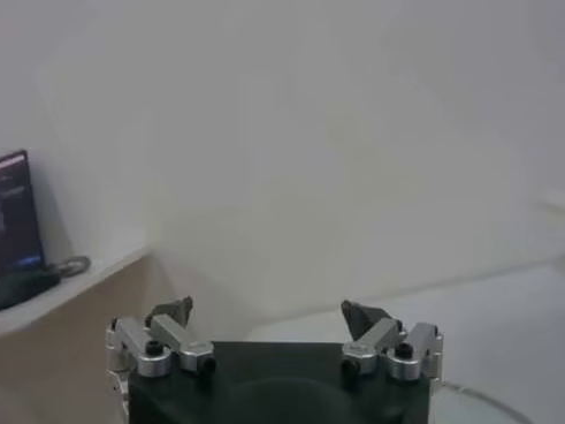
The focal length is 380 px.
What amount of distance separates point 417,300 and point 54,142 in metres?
0.758

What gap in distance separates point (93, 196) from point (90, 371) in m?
0.402

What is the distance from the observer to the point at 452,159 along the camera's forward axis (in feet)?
2.129

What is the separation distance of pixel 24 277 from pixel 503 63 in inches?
31.01

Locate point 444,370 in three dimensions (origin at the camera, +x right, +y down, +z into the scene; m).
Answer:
(0.190, 0.186, 0.457)

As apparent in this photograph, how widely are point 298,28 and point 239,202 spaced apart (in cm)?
32.0

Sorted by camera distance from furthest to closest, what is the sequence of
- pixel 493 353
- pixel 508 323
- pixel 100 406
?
pixel 100 406
pixel 508 323
pixel 493 353

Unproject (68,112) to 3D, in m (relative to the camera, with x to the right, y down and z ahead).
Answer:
(-0.433, -0.201, 0.731)

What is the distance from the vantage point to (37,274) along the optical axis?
515 millimetres

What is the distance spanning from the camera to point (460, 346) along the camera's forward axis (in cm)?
49.2

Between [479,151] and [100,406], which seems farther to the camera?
[100,406]

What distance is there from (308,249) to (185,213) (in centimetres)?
24.7

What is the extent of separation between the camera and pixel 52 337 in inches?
32.22

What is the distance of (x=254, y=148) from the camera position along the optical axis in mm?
690

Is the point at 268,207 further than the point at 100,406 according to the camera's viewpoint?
No

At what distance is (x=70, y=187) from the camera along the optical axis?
75.5 cm

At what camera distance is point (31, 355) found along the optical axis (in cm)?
83.5

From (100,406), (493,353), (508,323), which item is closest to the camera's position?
(493,353)

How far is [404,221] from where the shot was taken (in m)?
0.675

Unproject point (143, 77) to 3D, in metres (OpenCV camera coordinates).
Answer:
(-0.265, -0.254, 0.699)

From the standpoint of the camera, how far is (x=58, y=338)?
81.7cm

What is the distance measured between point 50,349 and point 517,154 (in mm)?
1016

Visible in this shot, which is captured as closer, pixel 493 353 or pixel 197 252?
pixel 493 353
